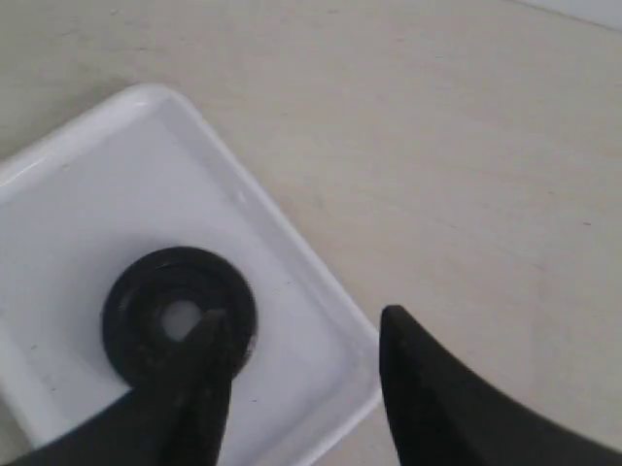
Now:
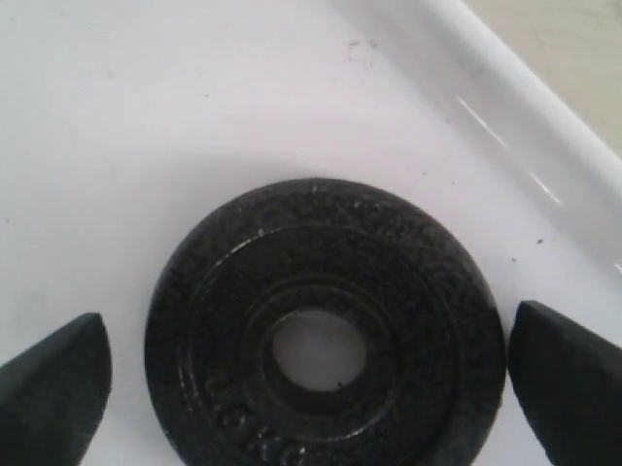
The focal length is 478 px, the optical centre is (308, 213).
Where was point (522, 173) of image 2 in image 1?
[285, 266]
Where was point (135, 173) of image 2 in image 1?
[125, 244]
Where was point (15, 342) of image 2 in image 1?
[41, 314]
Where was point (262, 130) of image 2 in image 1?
[186, 234]
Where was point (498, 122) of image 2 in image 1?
[278, 246]
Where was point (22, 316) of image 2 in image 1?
[49, 302]
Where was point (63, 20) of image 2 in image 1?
[111, 179]
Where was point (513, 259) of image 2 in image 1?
[278, 300]
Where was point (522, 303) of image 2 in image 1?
on the gripper
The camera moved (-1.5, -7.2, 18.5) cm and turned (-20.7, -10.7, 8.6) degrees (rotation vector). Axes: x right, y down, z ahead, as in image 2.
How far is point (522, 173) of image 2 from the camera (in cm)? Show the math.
Match in image 1: (285, 266)
Lens distortion: small
Without the rotation = (285, 266) rotated by (20.7, 10.7, -8.6) degrees = (371, 86)
Disparity in x = 371 − 522 = -151 px
Pixels from centre = 371 − 308 = 63 px
Depth = (focal length × move right − pixels from centre × move ahead) / disparity = (478 × (-1.5) − 63 × 18.5) / (-151) = (-717 − 1165.5) / (-151) = -1882.5 / (-151) = 12.5 cm
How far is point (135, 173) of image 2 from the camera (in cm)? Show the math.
Match in image 1: (125, 244)
Lens distortion: small
Without the rotation = (125, 244) rotated by (20.7, 10.7, -8.6) degrees = (211, 91)
Disparity in y = 91 − 173 = -82 px
Pixels from centre = 91 − 213 = -122 px
Depth = (focal length × move down − pixels from centre × move ahead) / disparity = (478 × (-7.2) − (-122) × 18.5) / (-82) = (-3441.6 − (-2257)) / (-82) = -1184.6 / (-82) = 14.4 cm
